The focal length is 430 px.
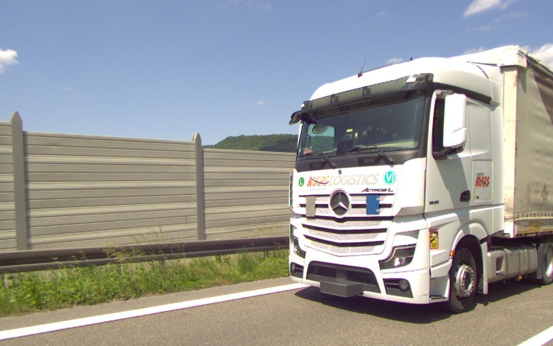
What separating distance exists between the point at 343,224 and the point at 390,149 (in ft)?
4.15

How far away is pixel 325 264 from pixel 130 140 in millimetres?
5175

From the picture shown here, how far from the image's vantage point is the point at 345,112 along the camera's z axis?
26.9 feet

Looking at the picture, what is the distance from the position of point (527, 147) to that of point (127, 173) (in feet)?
25.2

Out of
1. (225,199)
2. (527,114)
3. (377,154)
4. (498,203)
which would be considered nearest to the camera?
(377,154)

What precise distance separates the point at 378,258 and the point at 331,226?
971 mm

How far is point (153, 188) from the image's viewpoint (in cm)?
973

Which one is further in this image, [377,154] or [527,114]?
[527,114]

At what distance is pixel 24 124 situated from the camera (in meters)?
7.88

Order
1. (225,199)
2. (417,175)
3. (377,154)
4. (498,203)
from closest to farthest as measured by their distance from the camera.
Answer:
(417,175) → (377,154) → (498,203) → (225,199)

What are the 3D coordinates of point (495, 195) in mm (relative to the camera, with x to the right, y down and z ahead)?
(3398, 351, 6979)

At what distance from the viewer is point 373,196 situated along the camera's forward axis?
6.14 m

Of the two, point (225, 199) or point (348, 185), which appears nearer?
point (348, 185)

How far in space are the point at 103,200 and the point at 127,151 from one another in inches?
46.2

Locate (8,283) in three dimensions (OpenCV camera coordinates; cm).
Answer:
(-389, 154, 601)

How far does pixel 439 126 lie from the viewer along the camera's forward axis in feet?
19.7

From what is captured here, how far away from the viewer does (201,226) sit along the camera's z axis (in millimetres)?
10546

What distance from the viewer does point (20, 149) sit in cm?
786

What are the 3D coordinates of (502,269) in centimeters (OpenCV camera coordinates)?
(367, 151, 724)

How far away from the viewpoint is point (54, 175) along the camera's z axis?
27.2ft

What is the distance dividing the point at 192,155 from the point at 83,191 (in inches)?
108

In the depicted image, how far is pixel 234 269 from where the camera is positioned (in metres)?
8.52

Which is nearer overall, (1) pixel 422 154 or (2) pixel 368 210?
(1) pixel 422 154
